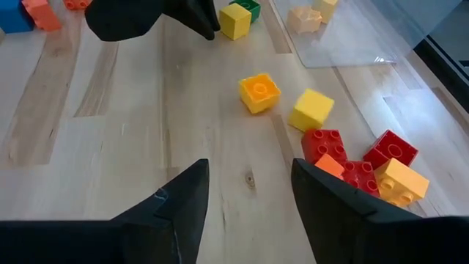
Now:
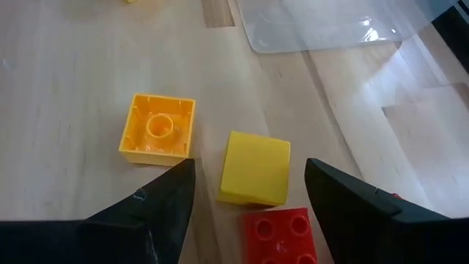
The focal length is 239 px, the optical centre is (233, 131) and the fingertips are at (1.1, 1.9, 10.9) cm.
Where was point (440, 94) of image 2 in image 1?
[421, 92]
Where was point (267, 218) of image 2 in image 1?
[318, 129]
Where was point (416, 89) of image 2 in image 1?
[405, 89]
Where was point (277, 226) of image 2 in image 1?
[324, 133]
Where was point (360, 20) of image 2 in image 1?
[369, 51]
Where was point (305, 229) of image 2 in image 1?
[338, 135]
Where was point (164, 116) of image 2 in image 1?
[262, 85]
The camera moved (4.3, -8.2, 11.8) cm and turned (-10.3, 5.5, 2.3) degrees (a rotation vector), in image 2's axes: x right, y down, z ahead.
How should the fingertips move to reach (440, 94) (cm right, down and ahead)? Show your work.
Same point in image 1: (421, 92)
Lens distortion: small
Without the rotation = (421, 92) rotated by (10.3, -5.5, -2.3) degrees = (392, 43)
Shift in y = 43 - 94 = -51 px
Pixels from centre = 43 - 131 = -88 px
Depth = (focal length · move down - pixels from centre · move ahead) / shift = (239 · (-8.2) - (-88) · 11.8) / (-51) = (-1959.8 - (-1038.4)) / (-51) = -921.4 / (-51) = 18.1 cm
Right of the camera ≈ 15.9 cm
Down from the camera ≈ -2.8 cm
From the fingertips = (right, down, depth) - fingertips = (15.9, -2.8, 18.1) - (1.1, 1.9, 10.9) = (14.8, -4.7, 7.2) cm
If I closed now, would that point be between the fingertips? no
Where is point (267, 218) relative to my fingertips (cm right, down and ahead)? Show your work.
Same point in image 1: (318, 129)
Lens distortion: small
Without the rotation = (318, 129) rotated by (10.3, -5.5, -2.3) degrees = (293, 83)
Shift in y = 83 - 218 = -135 px
Pixels from centre = 83 - 131 = -48 px
Depth = (focal length · move down - pixels from centre · move ahead) / shift = (239 · (-8.2) - (-48) · 11.8) / (-135) = (-1959.8 - (-566.4)) / (-135) = -1393.4 / (-135) = 10.3 cm
Right of the camera = (x - centre x) · depth / focal length = (267 - 233) · 10.3 / 239 = 1.5 cm
Down from the camera = (y - centre y) · depth / focal length = (218 - 131) · 10.3 / 239 = 3.7 cm
From the fingertips = (right, down, depth) - fingertips = (1.5, 3.7, 10.3) - (1.1, 1.9, 10.9) = (0.4, 1.8, -0.6) cm
If I closed now, would that point be between the fingertips? maybe
